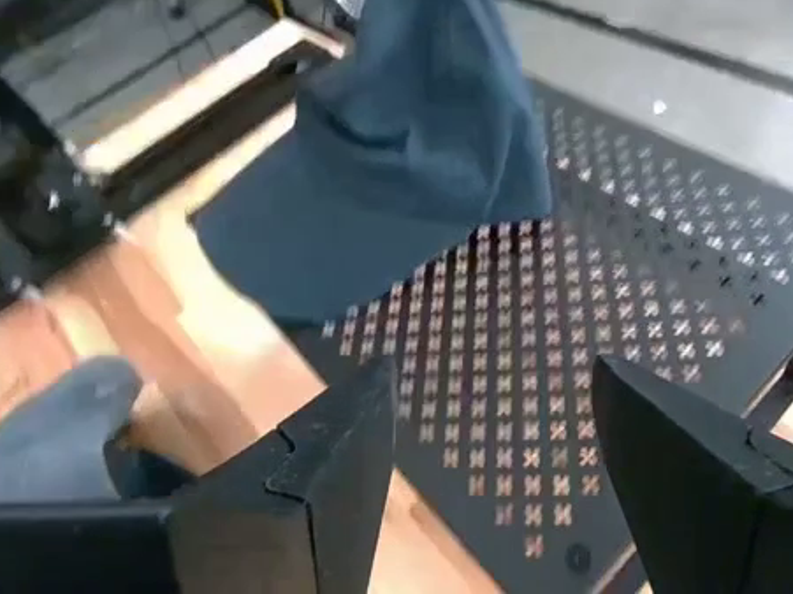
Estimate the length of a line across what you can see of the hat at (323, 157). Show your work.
Actual span ≈ 19.2 cm
Endpoints: (195, 219), (518, 63)
Span in pixels = sqrt((518 - 195)^2 + (219 - 63)^2) = 359 px
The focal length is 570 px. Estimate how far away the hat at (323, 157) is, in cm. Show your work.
Depth = focal length * actual span / span in pixels = 570 * 19.2 / 359 = 30.5 cm
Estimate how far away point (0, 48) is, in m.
0.79
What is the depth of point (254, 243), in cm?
29.3
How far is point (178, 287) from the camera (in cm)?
56.3
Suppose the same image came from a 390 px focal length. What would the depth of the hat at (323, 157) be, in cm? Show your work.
Depth = focal length * actual span / span in pixels = 390 * 19.2 / 359 = 20.9 cm
